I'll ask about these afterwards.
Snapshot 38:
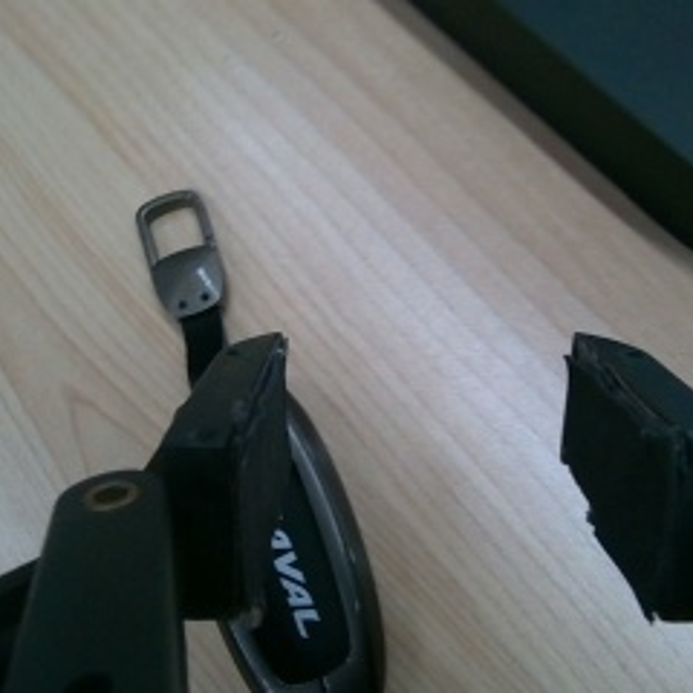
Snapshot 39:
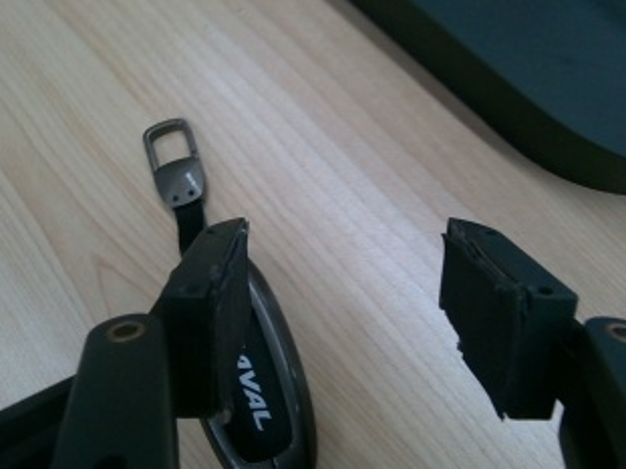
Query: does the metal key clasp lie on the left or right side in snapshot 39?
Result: Left.
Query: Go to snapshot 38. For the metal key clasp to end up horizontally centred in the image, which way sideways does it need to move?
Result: Right.
